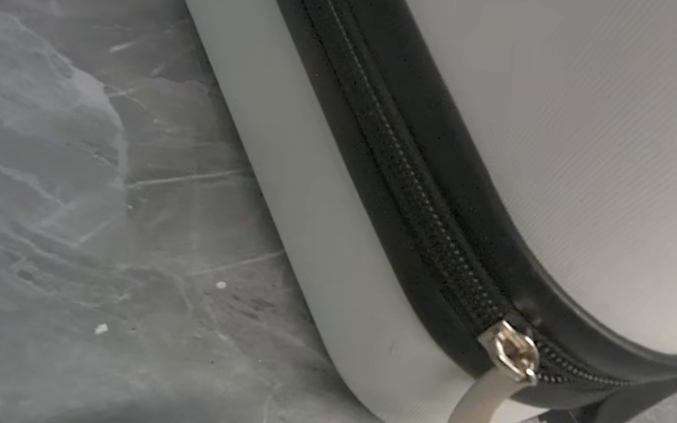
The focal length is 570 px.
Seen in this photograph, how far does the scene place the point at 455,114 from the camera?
0.12m

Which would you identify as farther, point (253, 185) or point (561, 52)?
point (253, 185)

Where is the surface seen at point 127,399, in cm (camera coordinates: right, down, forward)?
(-6.3, 5.6, 19.6)

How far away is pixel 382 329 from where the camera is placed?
16.5 centimetres

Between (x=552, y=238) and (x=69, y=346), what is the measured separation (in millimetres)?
158

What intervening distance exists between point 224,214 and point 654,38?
0.19 metres

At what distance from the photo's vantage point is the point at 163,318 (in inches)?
8.39

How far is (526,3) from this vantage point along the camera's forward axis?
0.331 feet

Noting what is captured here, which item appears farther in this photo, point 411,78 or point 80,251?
point 80,251

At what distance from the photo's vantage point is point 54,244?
0.711ft

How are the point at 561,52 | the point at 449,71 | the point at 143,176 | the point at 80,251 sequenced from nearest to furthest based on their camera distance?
the point at 561,52, the point at 449,71, the point at 80,251, the point at 143,176

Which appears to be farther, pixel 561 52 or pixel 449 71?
pixel 449 71

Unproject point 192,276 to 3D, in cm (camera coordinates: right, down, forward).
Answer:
(-4.9, 2.3, 22.5)

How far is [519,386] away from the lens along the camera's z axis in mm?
119

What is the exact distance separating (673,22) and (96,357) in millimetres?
187

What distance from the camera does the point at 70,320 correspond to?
0.20m

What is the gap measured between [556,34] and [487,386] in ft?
0.24

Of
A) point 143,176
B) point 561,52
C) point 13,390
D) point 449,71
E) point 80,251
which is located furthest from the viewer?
point 143,176

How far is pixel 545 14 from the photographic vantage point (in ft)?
0.32

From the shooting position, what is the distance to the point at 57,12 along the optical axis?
0.27 meters

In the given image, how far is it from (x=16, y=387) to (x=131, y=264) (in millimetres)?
48

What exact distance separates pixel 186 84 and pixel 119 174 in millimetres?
53

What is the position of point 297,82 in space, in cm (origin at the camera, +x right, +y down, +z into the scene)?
(-1.0, -3.5, 18.1)
